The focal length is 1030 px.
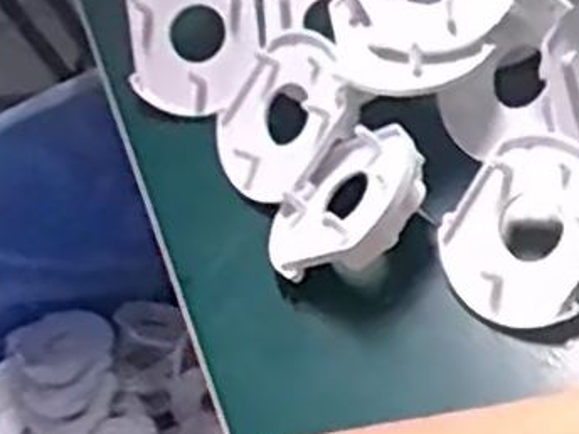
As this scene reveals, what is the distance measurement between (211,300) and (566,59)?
0.558 ft

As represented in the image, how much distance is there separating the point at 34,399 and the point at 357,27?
513 millimetres

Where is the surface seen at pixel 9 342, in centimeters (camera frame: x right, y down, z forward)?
(-21.5, 10.1, 87.7)

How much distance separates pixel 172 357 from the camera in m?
0.852

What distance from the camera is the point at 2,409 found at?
0.842 m

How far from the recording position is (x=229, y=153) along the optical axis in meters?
0.449

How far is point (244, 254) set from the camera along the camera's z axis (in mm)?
433

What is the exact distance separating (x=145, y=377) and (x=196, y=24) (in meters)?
0.419

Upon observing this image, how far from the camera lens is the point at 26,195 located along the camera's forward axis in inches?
31.10

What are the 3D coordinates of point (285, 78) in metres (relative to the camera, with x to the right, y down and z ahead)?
(0.000, -0.057, 0.442)

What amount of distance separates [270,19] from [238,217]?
87 mm

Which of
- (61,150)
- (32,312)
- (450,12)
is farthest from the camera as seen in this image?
(32,312)

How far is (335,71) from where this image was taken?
0.414 metres

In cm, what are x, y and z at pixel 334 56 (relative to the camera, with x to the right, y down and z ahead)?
(1.8, -6.3, 41.6)

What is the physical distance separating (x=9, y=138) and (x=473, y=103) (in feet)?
1.422

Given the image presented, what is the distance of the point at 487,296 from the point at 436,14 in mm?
115

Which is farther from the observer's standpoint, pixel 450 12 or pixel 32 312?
pixel 32 312

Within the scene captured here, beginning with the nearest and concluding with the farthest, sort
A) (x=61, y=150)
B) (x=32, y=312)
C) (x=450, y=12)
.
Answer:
1. (x=450, y=12)
2. (x=61, y=150)
3. (x=32, y=312)

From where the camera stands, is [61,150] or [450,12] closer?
[450,12]

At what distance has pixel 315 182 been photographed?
1.379 feet

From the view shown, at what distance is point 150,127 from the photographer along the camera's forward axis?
0.496m

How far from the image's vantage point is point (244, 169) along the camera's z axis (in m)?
0.444
